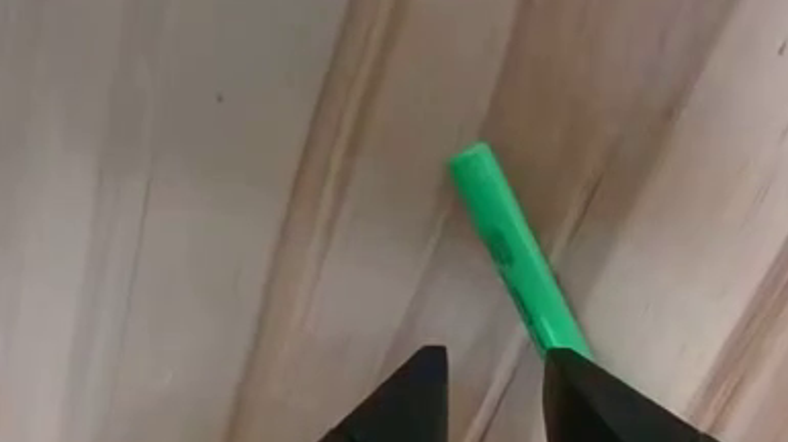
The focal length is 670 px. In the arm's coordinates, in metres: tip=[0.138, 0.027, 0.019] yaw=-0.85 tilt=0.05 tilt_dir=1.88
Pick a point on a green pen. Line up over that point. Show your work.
Green pen: pixel (516, 250)
Spot straight below the gripper: (501, 297)
Offset right in the image ≈ 0.003 m
Offset up in the image ≈ 0.012 m
Image right, in the arm's axes = (cos(yaw), sin(yaw)) = (cos(-0.85), sin(-0.85)) = (0.660, -0.751)
Image up, in the arm's axes = (-sin(yaw), cos(yaw)) = (0.751, 0.660)
Move = offset right × image right + offset up × image up = 0.003 × (0.660, -0.751) + 0.012 × (0.751, 0.660) = (0.011, 0.006) m
Goal = tip + move = (0.138, 0.027) + (0.011, 0.006) = (0.149, 0.033) m
Length of the move = √(0.011² + 0.006²) = 0.013 m
Lined up before moving (within 0.02 m)? 0.013 < 0.02, so yes
